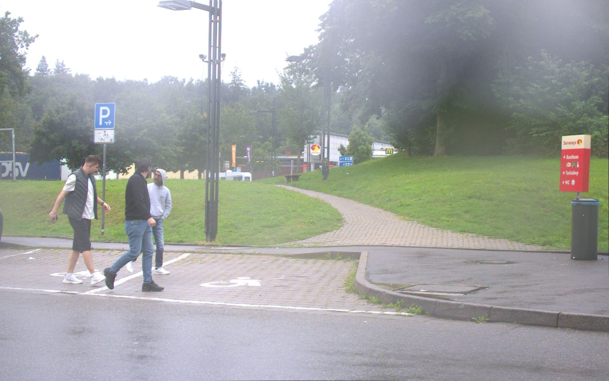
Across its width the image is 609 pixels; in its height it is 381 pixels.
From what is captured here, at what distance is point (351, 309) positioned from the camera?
41.7ft

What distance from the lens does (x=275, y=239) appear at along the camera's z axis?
2300 cm

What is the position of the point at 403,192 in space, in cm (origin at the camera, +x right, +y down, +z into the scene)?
(317, 19, 3409)

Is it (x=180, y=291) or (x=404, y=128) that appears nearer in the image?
(x=180, y=291)

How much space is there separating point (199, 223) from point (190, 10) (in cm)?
601

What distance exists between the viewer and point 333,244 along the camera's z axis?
2160cm

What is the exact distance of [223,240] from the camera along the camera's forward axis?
23.2m

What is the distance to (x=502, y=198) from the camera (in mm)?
28804

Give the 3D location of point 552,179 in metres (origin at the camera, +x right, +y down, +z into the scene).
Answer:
(7.34, -0.21, 31.98)

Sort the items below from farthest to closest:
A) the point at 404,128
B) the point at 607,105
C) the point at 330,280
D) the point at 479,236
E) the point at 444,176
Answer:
1. the point at 404,128
2. the point at 607,105
3. the point at 444,176
4. the point at 479,236
5. the point at 330,280

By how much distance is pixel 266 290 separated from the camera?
49.1 feet

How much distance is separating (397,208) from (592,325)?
20.3 metres

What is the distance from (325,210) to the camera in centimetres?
2695

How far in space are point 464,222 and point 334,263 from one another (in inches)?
281

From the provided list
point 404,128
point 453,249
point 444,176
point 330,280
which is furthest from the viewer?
point 404,128

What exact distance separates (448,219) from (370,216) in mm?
2357

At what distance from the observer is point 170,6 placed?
21799mm

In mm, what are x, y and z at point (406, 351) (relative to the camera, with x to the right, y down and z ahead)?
(904, 1418, 9415)

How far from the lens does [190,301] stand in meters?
13.8

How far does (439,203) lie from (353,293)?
1564 centimetres

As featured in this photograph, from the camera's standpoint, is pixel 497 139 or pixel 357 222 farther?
pixel 497 139

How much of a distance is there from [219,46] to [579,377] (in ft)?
52.2
